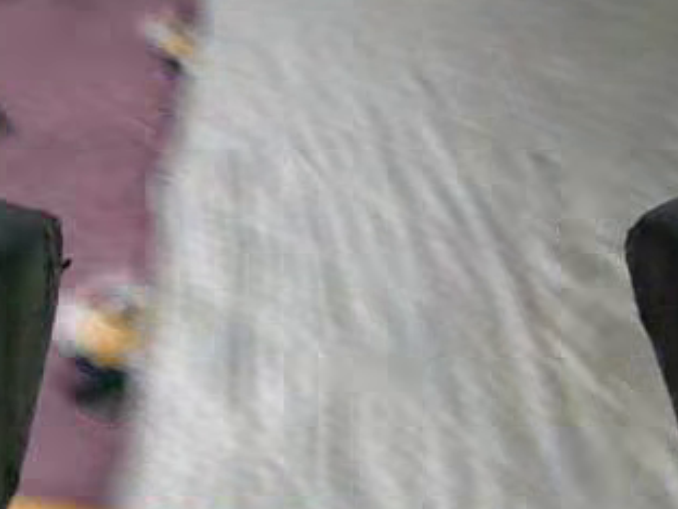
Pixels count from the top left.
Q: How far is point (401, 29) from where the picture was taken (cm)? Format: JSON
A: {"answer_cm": 97}
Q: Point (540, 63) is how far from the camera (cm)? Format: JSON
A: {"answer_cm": 90}
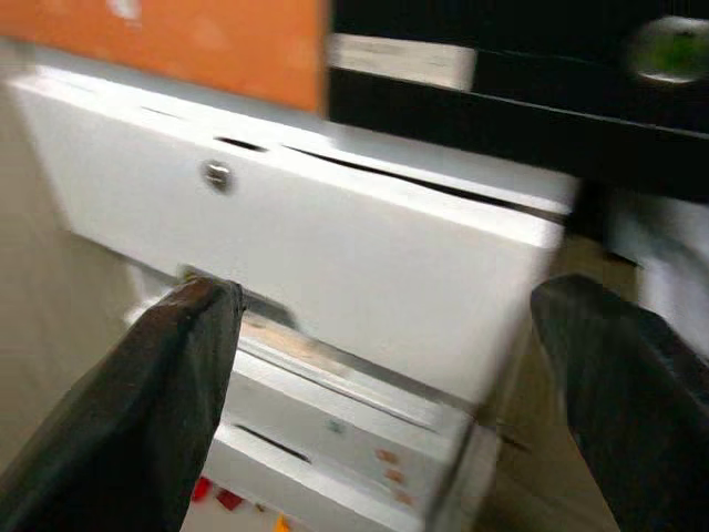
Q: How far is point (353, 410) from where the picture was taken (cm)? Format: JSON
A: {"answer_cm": 44}
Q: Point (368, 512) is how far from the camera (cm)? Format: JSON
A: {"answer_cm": 53}
